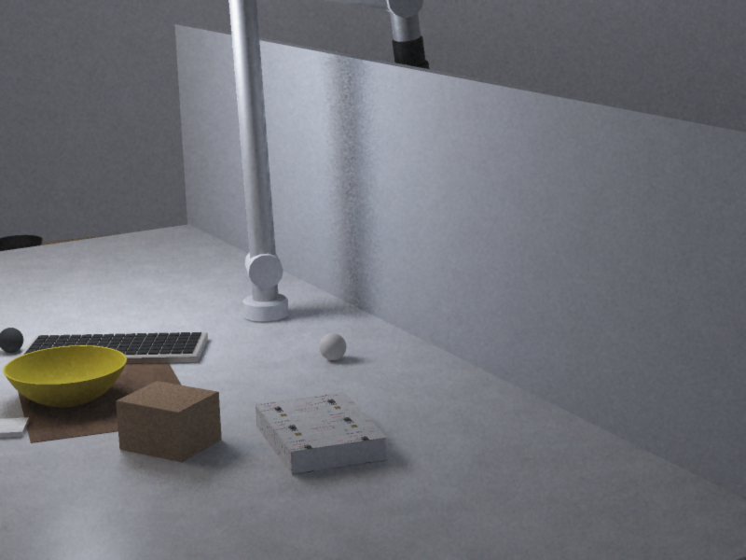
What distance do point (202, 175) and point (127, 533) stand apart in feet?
5.248

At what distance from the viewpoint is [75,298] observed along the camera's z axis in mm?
2826

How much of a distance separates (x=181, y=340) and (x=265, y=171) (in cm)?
33.6

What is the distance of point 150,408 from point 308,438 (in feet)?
0.726

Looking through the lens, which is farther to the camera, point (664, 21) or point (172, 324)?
point (664, 21)

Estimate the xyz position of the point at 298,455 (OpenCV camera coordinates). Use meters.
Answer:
(-0.098, 0.232, 1.949)

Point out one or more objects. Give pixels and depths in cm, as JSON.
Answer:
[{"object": "bowl", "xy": [65, 371], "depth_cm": 233.0}, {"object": "ball", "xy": [332, 346], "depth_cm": 238.8}]

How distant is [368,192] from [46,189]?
9.249 ft

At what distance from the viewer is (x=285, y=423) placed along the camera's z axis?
2.043 m

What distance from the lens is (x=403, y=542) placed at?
5.716 ft

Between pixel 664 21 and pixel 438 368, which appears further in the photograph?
pixel 664 21

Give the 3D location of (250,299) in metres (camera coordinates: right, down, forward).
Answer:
(-0.222, 0.035, 2.655)

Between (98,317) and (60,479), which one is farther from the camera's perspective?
(98,317)

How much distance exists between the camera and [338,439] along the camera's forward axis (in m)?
1.980

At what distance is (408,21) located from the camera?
99.18 inches

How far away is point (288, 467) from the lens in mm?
1963

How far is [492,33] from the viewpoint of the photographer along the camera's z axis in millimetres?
4346

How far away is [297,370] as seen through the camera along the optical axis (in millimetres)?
2371
